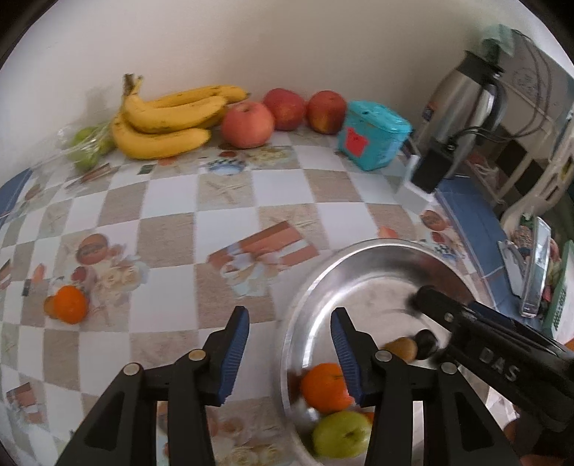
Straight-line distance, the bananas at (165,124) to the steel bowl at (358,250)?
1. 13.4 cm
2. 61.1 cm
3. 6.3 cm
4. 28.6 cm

4

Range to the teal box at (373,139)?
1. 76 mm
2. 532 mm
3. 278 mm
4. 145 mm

3

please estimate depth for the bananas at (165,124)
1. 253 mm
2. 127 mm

1

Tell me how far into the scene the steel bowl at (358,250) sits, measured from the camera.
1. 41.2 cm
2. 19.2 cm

2

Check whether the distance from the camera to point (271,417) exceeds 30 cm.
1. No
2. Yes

1

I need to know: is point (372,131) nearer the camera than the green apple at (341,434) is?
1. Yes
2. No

2

